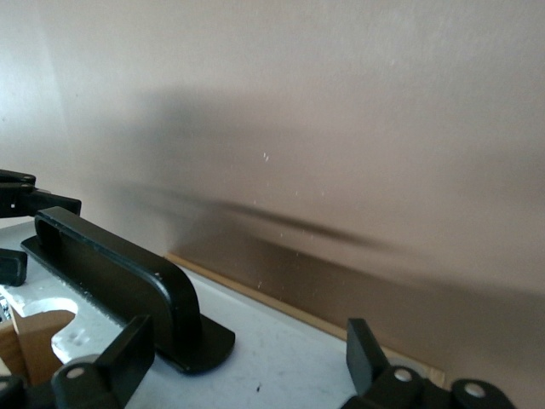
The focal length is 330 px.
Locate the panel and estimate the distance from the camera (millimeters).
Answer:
[282,340], 169 millimeters

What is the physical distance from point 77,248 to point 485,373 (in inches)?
11.65

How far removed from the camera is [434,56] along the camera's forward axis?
188mm

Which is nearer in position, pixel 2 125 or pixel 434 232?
pixel 434 232

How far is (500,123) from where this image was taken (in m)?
0.18

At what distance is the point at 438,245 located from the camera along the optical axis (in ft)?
0.71

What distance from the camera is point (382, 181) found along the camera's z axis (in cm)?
22.8

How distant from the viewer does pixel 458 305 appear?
22.0 centimetres

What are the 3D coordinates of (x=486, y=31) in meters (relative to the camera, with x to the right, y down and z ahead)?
(0.111, -0.091, 0.171)

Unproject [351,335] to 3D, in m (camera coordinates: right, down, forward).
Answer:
(0.032, 0.054, 0.138)

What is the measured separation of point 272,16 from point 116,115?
10.64 inches

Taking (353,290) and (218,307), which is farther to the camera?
(353,290)

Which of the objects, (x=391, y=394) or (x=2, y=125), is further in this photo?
(x=2, y=125)

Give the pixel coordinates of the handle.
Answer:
(110, 264)

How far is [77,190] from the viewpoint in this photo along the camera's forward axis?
56.8cm

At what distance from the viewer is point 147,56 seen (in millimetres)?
349

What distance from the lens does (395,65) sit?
0.664 ft

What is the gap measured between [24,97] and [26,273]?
520 mm

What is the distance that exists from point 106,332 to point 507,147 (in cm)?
23.9
